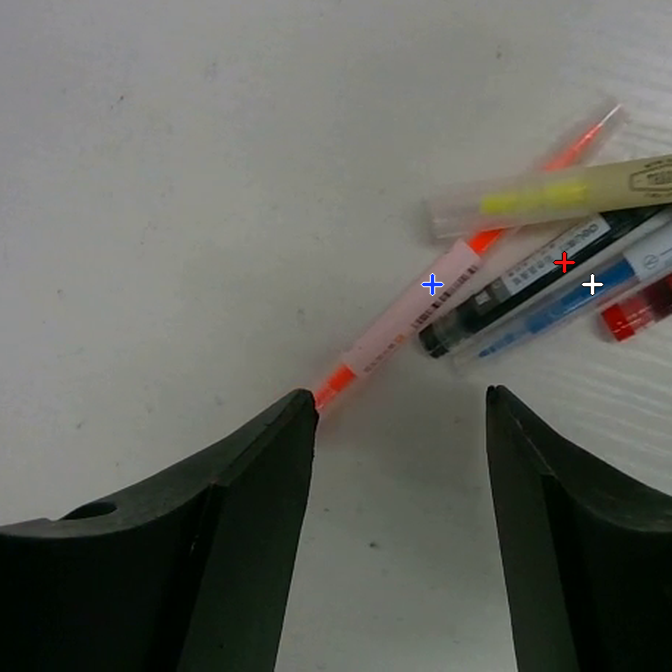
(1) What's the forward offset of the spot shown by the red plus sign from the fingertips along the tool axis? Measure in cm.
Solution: 2.7 cm
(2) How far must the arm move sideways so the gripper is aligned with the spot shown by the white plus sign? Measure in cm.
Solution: right by 5.0 cm
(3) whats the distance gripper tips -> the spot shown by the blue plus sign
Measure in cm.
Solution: 3.4 cm
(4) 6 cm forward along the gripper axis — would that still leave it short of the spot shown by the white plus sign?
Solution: no
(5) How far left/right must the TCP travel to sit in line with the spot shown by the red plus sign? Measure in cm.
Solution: right by 4.3 cm
